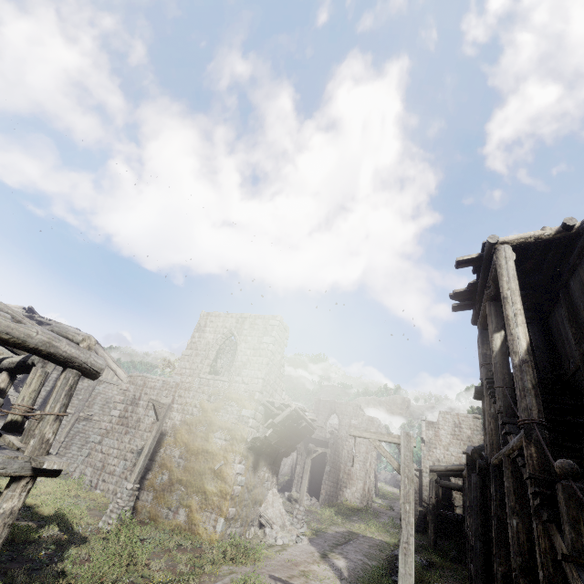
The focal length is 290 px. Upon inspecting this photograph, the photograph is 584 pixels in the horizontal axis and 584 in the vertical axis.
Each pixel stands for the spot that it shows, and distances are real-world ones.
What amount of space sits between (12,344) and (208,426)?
36.7 ft

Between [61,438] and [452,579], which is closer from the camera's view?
[452,579]

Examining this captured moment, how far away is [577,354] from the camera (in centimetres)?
852

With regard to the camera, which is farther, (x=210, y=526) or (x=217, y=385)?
(x=217, y=385)

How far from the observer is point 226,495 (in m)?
13.3

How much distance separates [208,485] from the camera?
1374 cm

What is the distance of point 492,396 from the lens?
927 cm

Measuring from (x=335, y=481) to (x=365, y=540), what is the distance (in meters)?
13.5

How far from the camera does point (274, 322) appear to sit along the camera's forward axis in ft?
59.3

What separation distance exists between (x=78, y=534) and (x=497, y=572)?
1470cm

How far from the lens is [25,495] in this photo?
575 centimetres

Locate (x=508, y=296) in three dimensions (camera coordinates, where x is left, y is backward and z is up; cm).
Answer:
(-575, -774, -11)

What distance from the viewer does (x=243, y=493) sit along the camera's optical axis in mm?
14352

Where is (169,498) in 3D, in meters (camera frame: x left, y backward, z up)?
(5.85, -13.91, -9.85)

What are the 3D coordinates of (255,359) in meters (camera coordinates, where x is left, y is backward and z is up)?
(2.09, -16.97, -3.95)

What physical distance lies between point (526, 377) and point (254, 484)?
14111mm

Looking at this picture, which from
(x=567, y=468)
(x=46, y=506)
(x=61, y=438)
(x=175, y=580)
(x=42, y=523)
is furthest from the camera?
(x=61, y=438)

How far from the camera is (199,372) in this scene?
17.6 meters

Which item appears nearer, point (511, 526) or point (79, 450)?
point (511, 526)

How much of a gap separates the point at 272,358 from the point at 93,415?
16.9 meters

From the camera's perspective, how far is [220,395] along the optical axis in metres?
16.3

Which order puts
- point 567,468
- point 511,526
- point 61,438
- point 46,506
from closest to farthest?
1. point 567,468
2. point 511,526
3. point 46,506
4. point 61,438

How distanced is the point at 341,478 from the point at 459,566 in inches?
660
